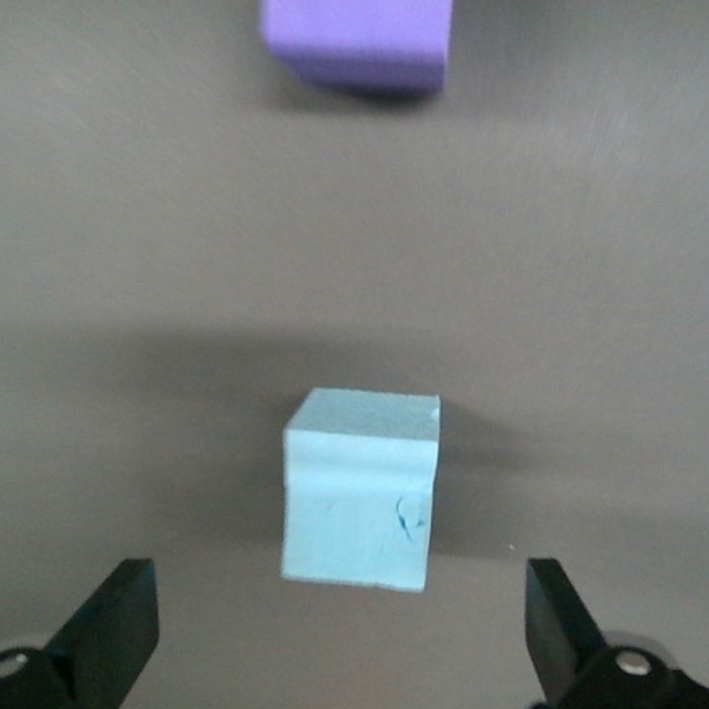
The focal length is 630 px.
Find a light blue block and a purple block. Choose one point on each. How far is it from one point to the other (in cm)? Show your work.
Light blue block: at (360, 449), depth: about 23.2 cm
Purple block: at (353, 26), depth: about 20.6 cm
Difference across the image: about 14.3 cm
Depth difference = 23.2 - 20.6 = 2.6 cm
Straight-line distance = sqrt(difference across the image^2 + depth difference^2) = sqrt(14.3^2 + 2.6^2) = 14.5 cm
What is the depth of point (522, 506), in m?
0.296
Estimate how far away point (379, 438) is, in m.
0.231
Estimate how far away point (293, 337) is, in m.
0.290
